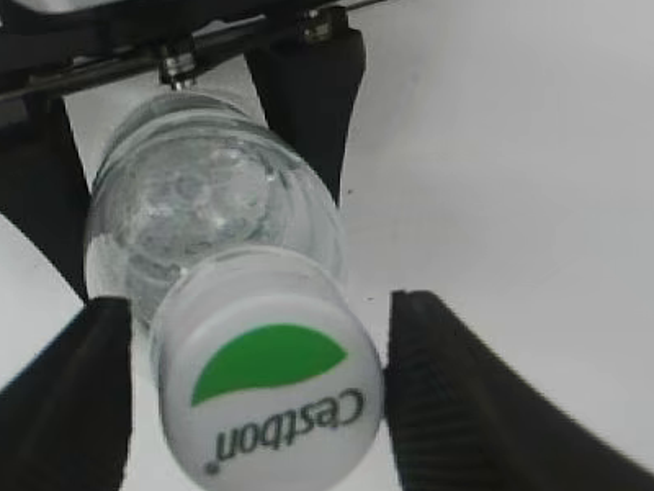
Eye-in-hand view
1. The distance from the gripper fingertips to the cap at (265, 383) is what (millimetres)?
17
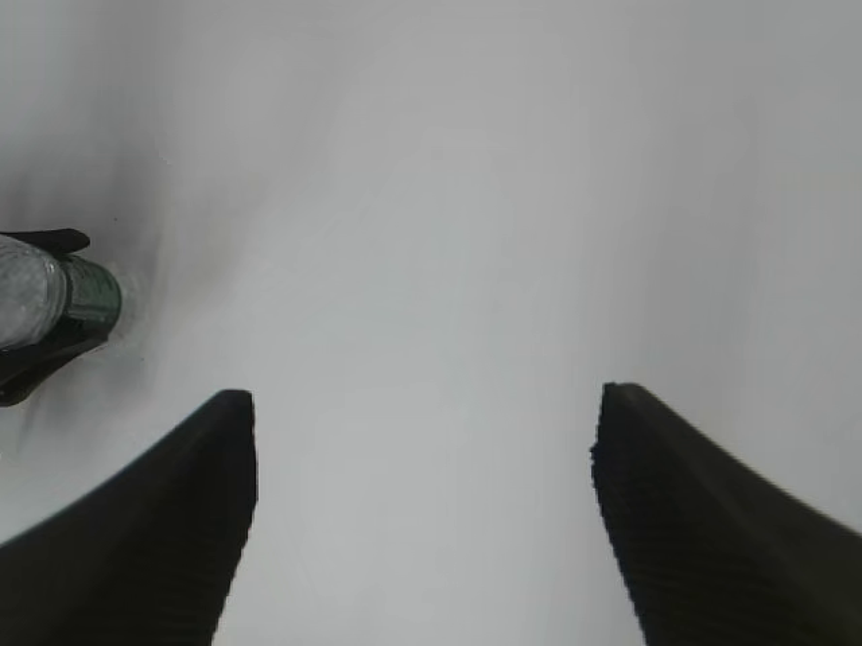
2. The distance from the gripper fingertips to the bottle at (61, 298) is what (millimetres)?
299
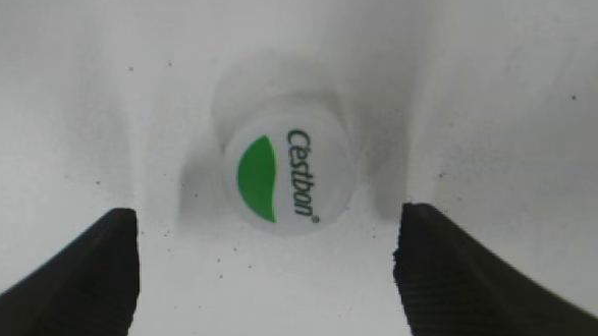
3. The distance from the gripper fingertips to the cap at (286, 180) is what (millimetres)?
26
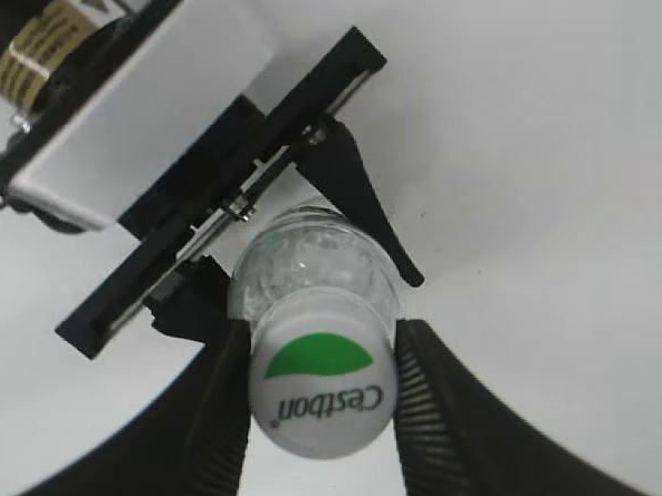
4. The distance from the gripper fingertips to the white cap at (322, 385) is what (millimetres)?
16
